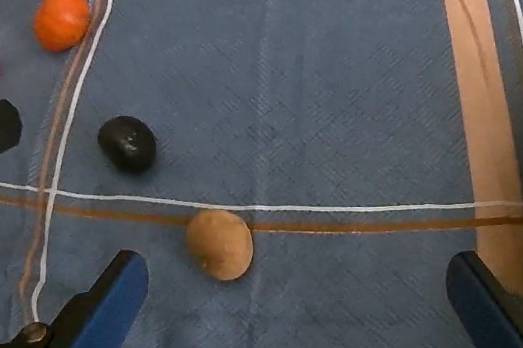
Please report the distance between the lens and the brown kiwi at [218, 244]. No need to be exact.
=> Approximately 0.12 m
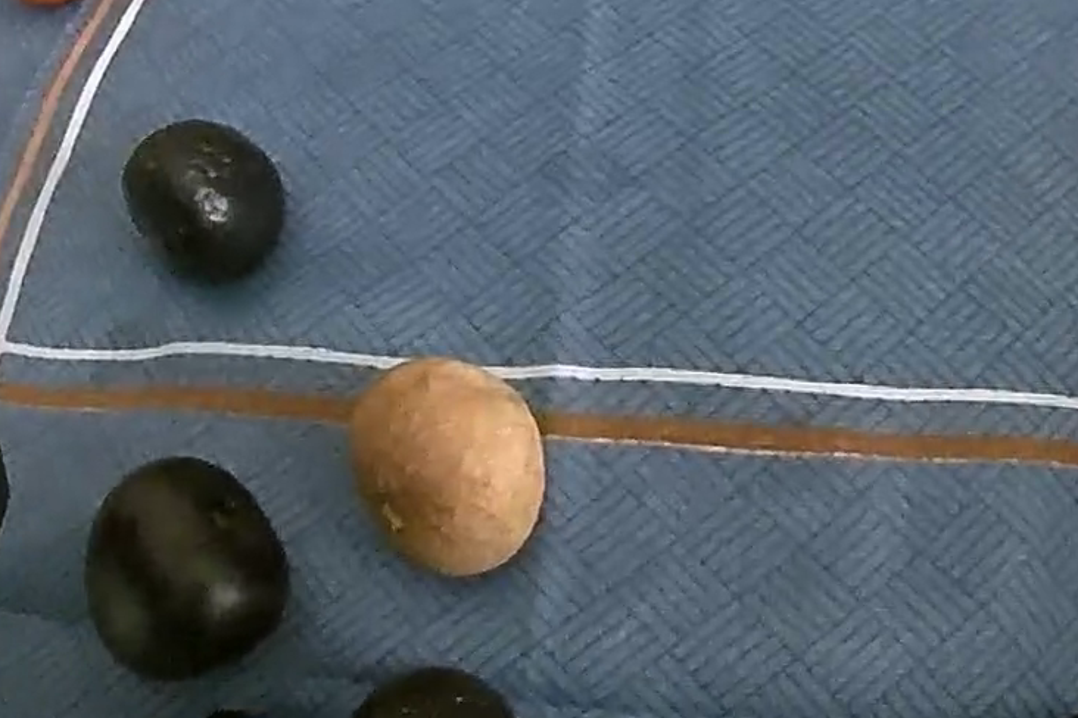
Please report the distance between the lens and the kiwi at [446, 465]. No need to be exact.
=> Approximately 0.10 m
